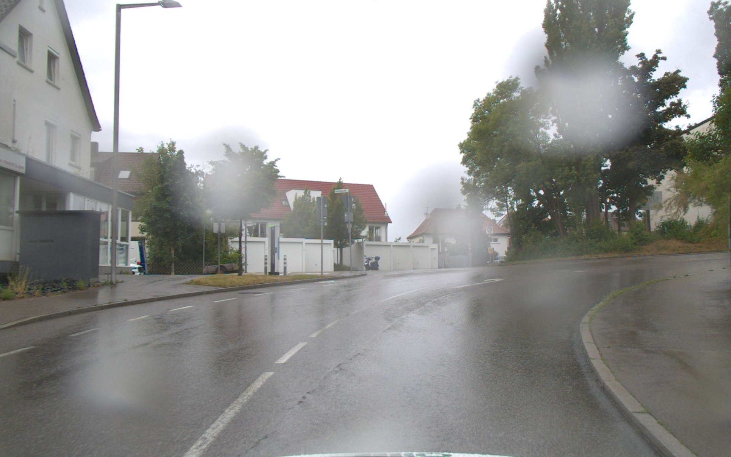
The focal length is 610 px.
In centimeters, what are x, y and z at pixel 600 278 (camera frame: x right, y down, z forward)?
(740, 165, 1984)

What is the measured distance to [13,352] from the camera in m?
7.73

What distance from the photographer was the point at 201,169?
60326 mm

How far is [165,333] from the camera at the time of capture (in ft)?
31.2

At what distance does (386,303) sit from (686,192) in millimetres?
7975

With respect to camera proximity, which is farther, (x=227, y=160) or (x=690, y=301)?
(x=227, y=160)

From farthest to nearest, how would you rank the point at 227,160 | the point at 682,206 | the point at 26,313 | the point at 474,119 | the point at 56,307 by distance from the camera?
the point at 474,119, the point at 227,160, the point at 682,206, the point at 56,307, the point at 26,313

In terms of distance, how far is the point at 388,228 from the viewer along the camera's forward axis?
71678mm

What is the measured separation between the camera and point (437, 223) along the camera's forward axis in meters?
75.7

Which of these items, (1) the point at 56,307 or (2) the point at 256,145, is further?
(2) the point at 256,145

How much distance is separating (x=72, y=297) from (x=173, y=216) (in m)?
25.3

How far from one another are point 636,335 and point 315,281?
47.8 feet

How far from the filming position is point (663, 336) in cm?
825

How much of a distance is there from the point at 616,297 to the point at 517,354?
6946 mm

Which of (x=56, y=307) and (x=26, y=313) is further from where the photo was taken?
(x=56, y=307)

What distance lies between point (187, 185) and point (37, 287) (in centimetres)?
2559

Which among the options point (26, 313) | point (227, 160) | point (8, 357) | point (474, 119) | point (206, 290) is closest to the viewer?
point (8, 357)

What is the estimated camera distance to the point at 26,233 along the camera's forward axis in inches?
698

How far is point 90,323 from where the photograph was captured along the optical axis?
10.5 metres

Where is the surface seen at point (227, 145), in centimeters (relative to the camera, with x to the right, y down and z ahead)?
(-524, -274, 2228)

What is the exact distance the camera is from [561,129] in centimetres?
4175

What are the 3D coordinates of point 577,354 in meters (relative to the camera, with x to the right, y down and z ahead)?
(2.58, 1.55, 7.71)

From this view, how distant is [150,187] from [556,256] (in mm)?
28589
